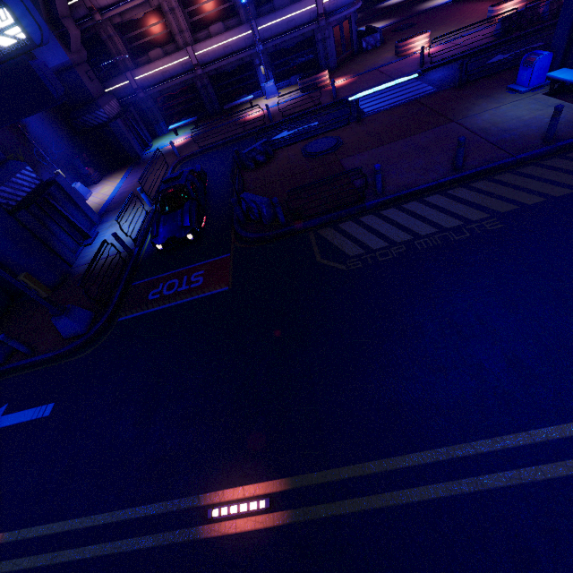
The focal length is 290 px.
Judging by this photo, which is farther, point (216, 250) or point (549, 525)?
point (216, 250)

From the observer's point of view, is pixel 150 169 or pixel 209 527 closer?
pixel 209 527

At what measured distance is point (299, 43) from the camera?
2245 cm

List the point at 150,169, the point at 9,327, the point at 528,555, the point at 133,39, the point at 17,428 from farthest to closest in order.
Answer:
1. the point at 133,39
2. the point at 150,169
3. the point at 9,327
4. the point at 17,428
5. the point at 528,555

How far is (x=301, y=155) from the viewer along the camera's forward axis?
46.8 feet

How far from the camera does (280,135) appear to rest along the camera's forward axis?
57.4 ft

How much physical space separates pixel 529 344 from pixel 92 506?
31.4 feet

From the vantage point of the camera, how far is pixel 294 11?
20.2 m

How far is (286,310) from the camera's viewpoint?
26.6 ft

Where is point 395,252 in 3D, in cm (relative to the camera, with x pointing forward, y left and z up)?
(840, -319, 101)

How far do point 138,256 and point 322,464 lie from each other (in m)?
11.1

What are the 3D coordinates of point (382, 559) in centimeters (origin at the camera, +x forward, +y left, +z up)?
(431, -145, -410)

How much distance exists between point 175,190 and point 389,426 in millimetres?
11488

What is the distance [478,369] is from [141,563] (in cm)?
721

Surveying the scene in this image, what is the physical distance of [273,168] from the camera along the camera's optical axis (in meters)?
14.1

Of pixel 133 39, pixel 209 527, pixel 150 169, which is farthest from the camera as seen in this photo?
pixel 133 39

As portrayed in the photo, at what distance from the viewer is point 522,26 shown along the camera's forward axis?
1738 centimetres

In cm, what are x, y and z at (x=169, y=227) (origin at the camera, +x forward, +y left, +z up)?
(1121, 457, 229)

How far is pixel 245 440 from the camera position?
602 centimetres

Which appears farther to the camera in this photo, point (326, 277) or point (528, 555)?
point (326, 277)

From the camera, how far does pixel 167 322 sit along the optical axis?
9.15 metres

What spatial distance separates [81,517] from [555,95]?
1998 centimetres

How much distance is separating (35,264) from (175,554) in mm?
11958
